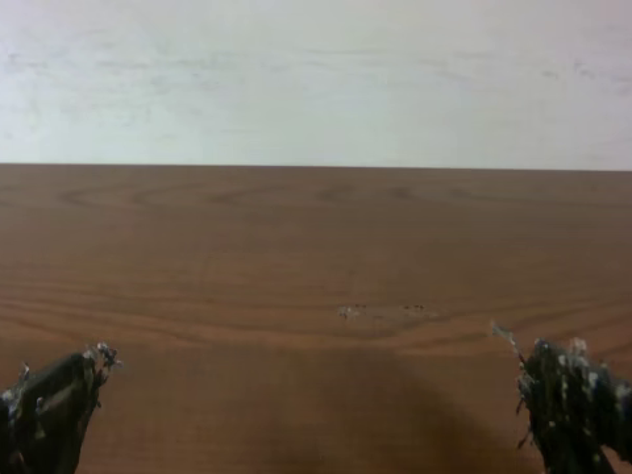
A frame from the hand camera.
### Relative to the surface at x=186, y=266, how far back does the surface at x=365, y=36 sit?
Approximately 11.5 cm

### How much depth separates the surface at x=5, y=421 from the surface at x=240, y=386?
Approximately 22.8 cm

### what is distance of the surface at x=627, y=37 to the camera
Approximately 52.4 cm

